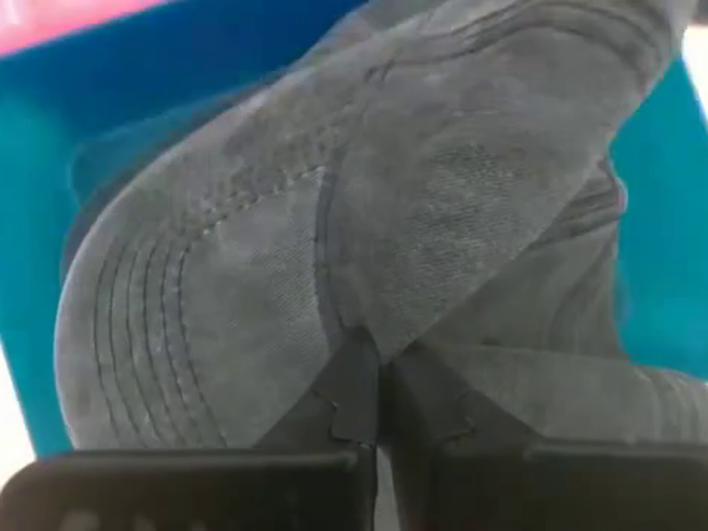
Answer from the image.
the dark grey hat located at <422, 221> ↔ the spot at <514, 84> distance - 39 millimetres
estimated depth of the spot at <388, 316> - 113 millimetres
Distance (the spot at <463, 261>, the spot at <282, 154>) - 53 millimetres
depth at the dark grey hat located at <422, 221> - 112 millimetres
measured depth of the spot at <514, 84> - 113 millimetres
